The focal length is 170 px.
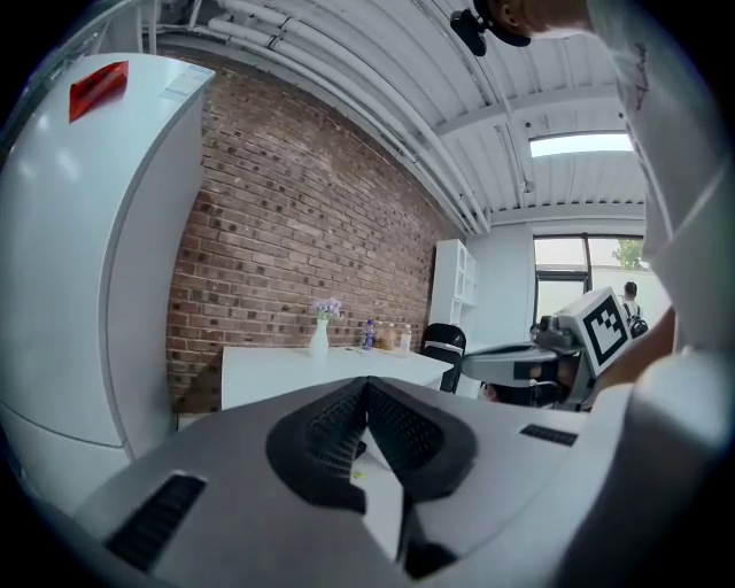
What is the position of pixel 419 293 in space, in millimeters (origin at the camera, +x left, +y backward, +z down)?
(-563, -1783, 3)

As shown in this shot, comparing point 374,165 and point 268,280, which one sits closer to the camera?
point 268,280

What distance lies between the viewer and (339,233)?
110.0 centimetres

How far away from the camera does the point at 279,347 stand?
0.877 meters

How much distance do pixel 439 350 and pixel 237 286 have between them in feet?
5.646

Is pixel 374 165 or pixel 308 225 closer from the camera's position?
pixel 308 225

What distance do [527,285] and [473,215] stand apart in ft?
4.342

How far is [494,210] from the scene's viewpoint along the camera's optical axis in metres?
2.370

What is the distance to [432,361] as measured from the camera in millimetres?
1102

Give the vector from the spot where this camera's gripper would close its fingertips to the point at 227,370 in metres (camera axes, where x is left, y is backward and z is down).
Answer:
(0.502, -0.384, 0.223)

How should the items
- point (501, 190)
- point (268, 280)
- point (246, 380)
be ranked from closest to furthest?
point (246, 380)
point (268, 280)
point (501, 190)

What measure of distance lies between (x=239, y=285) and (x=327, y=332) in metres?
0.583

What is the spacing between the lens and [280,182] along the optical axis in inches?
32.15

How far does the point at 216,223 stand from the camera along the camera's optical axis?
0.636 m

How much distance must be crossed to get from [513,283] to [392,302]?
2099 millimetres

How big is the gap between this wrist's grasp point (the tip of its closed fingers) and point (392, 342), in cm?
118.4

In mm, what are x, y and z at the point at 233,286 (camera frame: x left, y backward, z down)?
(635, -716, -32)

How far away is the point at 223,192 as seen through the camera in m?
0.633

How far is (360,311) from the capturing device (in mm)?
1251

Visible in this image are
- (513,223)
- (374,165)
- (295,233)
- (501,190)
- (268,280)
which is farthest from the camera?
(513,223)

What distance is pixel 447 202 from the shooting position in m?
1.976

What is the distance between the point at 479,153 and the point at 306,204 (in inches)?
78.96

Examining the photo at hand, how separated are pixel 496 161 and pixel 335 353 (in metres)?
2.602

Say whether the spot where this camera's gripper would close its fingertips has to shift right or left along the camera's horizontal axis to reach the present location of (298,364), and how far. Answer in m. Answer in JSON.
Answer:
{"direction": "left", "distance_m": 0.313}

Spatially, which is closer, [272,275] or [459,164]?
[272,275]

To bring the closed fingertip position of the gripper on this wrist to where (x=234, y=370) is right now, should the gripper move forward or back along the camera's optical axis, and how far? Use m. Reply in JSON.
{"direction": "forward", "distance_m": 0.403}

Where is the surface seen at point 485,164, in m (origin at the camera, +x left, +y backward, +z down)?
(-1.428, -1.562, -1.545)
